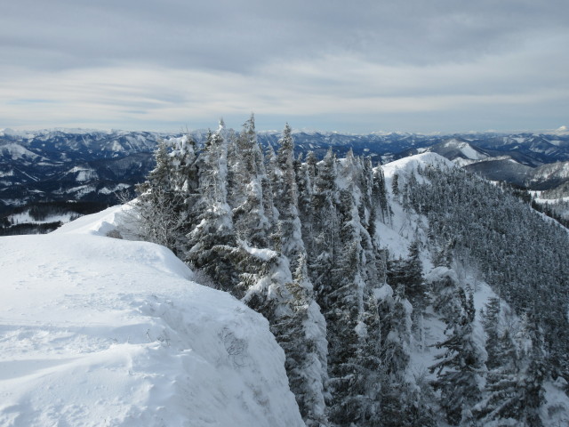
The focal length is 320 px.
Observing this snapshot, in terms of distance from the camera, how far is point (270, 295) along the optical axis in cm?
1388

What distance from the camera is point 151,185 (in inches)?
1249

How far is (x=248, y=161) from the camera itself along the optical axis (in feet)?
90.4

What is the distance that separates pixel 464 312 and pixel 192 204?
23432 mm

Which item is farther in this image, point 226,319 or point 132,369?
point 226,319

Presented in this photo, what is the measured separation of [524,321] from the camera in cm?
1530

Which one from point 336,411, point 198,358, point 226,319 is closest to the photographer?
point 198,358

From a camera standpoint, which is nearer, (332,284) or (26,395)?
(26,395)

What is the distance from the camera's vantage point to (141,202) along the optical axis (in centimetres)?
3002

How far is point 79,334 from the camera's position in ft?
26.1

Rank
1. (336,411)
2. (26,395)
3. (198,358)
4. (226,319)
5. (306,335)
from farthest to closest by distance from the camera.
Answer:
(336,411) > (306,335) > (226,319) > (198,358) > (26,395)

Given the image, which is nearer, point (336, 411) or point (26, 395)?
point (26, 395)

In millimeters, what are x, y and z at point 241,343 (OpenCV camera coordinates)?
(-1411, 4261, 10531)

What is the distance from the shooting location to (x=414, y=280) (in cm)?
3534

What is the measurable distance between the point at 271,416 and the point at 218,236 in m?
13.1

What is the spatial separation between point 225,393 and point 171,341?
2008 mm

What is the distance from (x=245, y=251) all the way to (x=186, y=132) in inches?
771

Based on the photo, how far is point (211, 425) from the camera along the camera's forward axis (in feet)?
21.9

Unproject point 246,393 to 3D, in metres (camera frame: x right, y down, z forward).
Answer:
(-1.10, 5.25, 9.39)

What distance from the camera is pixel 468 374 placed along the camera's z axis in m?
17.4

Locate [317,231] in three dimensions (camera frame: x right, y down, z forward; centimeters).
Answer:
(355, 194, 3428)

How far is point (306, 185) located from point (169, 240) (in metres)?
17.7

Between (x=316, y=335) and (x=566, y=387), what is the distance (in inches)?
1923
